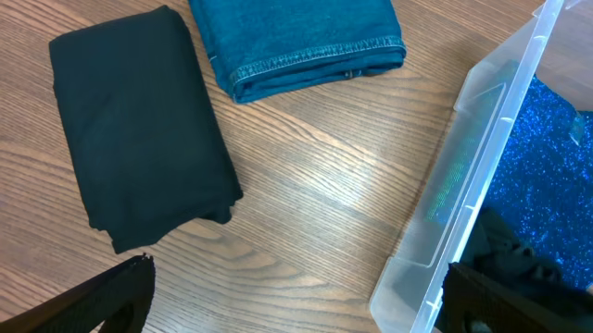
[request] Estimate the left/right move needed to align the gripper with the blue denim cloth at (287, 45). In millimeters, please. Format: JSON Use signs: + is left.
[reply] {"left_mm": 10}
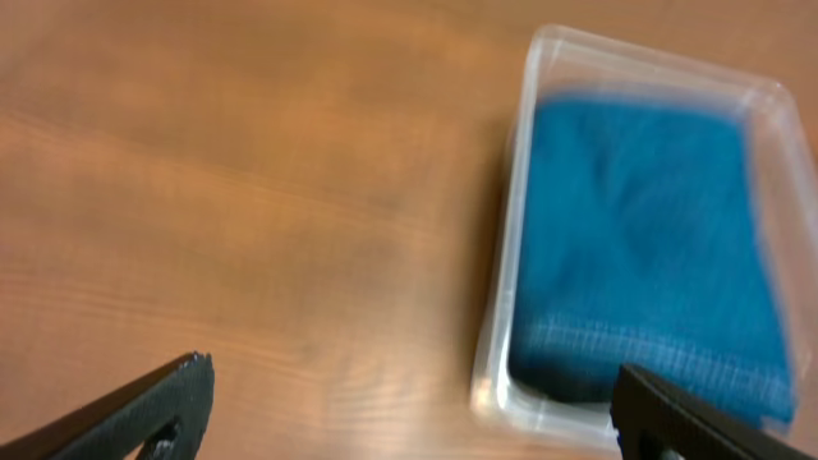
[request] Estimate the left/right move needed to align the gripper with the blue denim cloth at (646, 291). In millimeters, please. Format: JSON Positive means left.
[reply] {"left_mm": -184}
